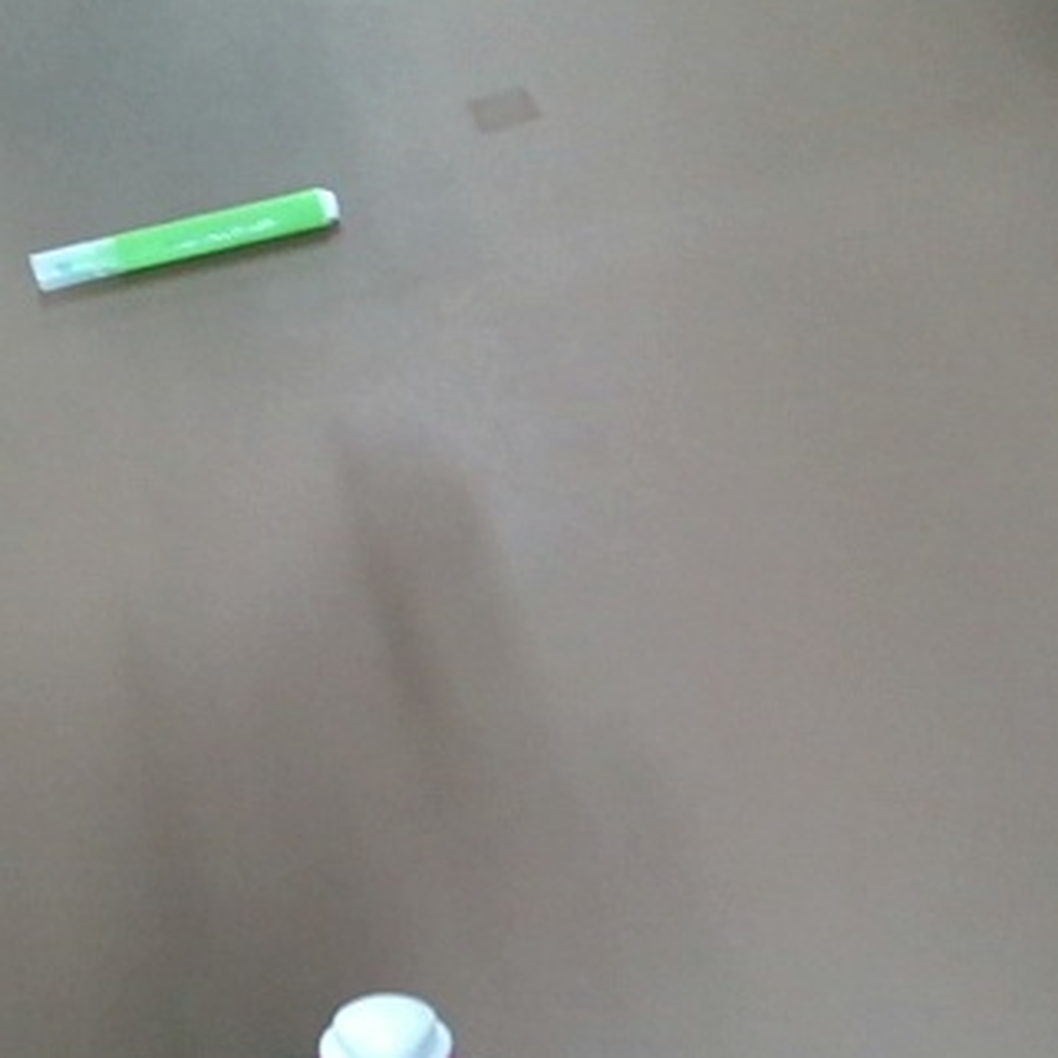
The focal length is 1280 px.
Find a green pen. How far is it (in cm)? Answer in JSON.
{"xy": [298, 212], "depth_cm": 55.0}
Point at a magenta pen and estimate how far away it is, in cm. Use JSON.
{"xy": [387, 1056], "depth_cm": 14.2}
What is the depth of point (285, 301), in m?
0.54
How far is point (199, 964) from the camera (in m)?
0.41
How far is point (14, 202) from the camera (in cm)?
56.7
